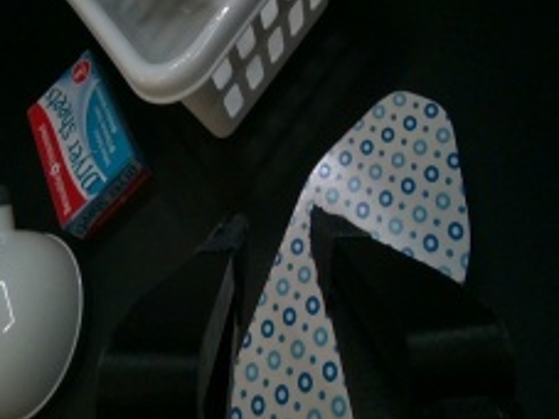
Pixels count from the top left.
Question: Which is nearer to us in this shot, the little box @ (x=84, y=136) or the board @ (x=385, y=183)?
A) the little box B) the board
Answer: B

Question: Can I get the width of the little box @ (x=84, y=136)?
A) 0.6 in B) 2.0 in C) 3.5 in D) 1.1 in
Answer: C

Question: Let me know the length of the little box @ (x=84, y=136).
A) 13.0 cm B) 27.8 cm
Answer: A

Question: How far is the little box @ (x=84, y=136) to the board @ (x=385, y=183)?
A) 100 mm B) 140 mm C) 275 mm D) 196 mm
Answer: C

